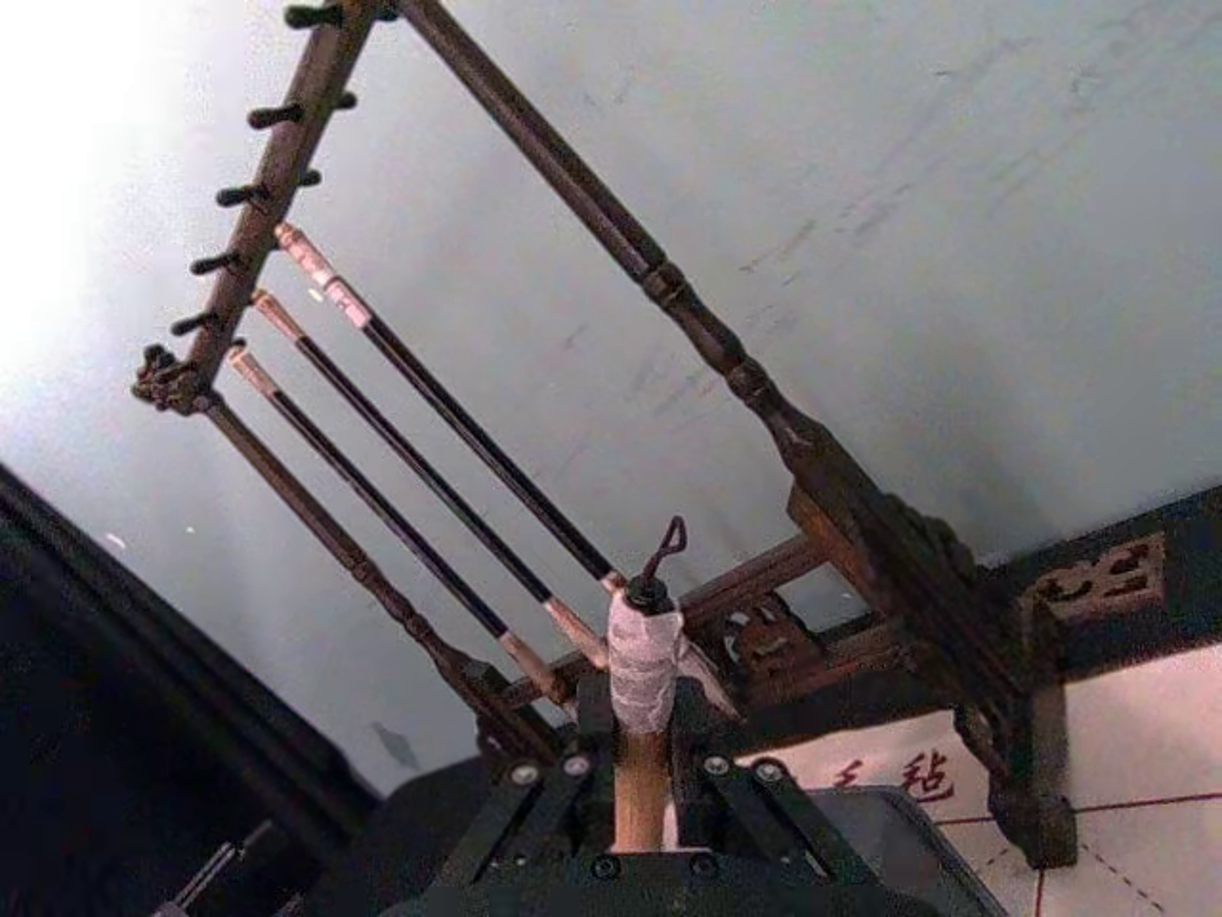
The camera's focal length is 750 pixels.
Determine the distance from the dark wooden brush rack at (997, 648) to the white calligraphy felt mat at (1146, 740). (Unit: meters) About 0.047 meters.
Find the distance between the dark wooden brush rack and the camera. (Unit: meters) About 0.254 meters.
